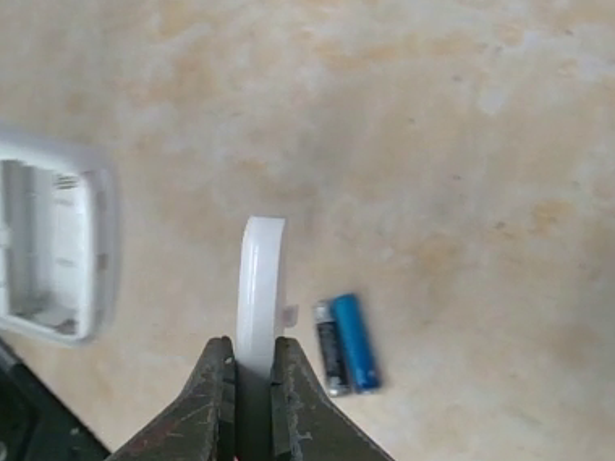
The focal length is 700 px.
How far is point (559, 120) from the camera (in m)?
0.27
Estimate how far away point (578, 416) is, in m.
0.25
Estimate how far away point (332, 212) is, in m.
0.33
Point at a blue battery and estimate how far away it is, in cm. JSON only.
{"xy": [361, 372], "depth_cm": 29.4}
